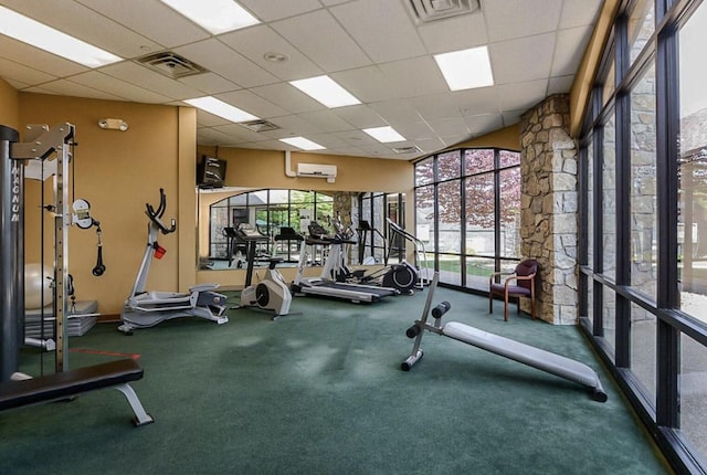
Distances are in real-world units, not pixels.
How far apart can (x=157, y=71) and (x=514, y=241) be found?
574 cm

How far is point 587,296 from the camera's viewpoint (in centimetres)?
482

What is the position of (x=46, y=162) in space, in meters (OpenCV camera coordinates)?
(-2.27, -0.55, 2.85)

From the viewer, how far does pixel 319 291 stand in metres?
6.88

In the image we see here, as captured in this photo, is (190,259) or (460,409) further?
(190,259)

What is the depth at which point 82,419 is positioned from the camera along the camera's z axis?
2557 millimetres

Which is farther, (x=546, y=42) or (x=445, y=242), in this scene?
(x=445, y=242)

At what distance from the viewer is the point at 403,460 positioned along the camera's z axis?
6.86 ft

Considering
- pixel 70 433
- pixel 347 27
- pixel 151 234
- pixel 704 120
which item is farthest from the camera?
pixel 151 234

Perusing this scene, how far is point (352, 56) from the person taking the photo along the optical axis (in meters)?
3.93

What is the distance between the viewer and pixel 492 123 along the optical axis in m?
6.21

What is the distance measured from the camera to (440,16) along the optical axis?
319 cm

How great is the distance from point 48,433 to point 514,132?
6.69 meters

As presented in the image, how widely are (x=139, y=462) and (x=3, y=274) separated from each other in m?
1.59

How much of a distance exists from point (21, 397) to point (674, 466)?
11.5 ft

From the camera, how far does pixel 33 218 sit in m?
4.95

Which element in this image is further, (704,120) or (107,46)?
(107,46)

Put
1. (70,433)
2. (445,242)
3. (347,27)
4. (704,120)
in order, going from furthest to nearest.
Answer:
1. (445,242)
2. (347,27)
3. (70,433)
4. (704,120)

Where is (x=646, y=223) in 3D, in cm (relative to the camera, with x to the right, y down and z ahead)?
(226, -11, 295)

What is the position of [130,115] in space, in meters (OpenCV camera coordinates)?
(-3.10, -1.70, 5.35)

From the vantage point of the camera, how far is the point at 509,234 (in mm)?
6605

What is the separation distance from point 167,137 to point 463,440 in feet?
17.5

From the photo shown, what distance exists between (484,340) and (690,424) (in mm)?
1400
